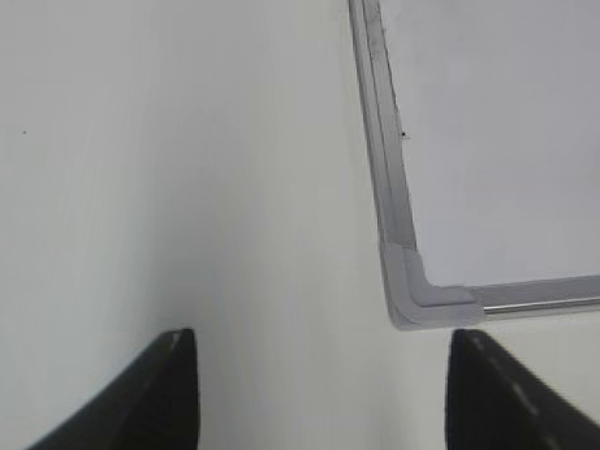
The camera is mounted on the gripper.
[request] From where this photo was taken, how far away is the point at (x=513, y=350)?
(A) 0.111 metres
(B) 0.336 metres
(C) 0.193 metres
[reply] B
[request] distance camera the point at (x=449, y=132)
(A) 0.383 metres
(B) 0.184 metres
[reply] A
[request] In terms of distance to the camera, which is greater: the point at (x=220, y=242) or the point at (x=33, y=46)?
(A) the point at (x=220, y=242)
(B) the point at (x=33, y=46)
[reply] B
[request] What's the distance from my viewpoint to the point at (x=138, y=145)?
(A) 0.395 metres
(B) 0.745 metres
[reply] A
[request] I want to know how far the point at (x=460, y=150) is from the camera.
(A) 0.982 metres
(B) 0.378 metres
(C) 0.235 metres
(D) 0.609 metres
[reply] B
